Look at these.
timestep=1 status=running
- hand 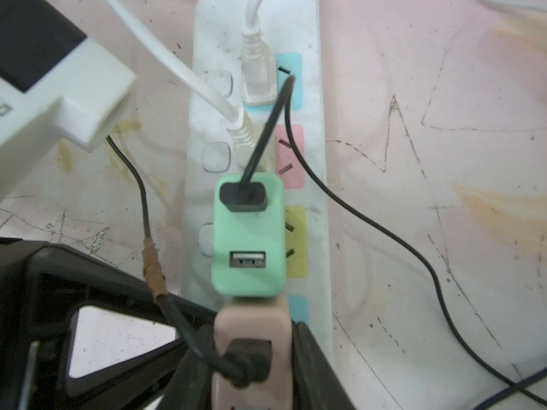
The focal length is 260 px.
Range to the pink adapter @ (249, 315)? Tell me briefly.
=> Around 0.080 m.
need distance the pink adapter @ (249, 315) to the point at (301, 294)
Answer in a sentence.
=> They're about 0.058 m apart.
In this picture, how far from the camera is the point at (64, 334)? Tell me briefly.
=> Somewhere near 0.084 m.
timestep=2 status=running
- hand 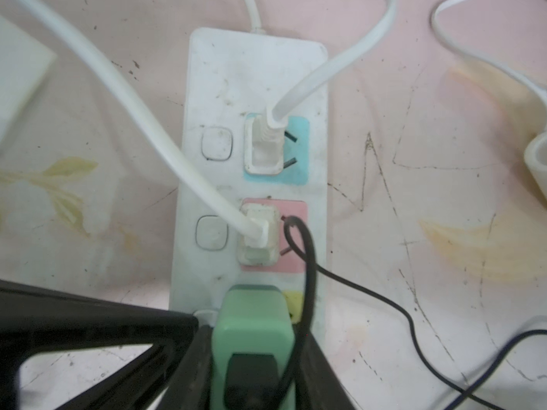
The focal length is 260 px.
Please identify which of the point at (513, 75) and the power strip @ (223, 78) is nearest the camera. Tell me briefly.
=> Closer: the power strip @ (223, 78)
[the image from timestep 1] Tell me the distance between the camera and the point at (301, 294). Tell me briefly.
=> About 0.133 m from the camera.
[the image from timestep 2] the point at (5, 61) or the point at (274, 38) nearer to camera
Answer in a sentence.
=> The point at (5, 61) is closer to the camera.
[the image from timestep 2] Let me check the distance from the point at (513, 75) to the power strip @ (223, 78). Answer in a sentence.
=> It comes to 0.207 m.
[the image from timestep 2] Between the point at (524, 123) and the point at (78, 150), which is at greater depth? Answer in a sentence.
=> My answer is the point at (524, 123).
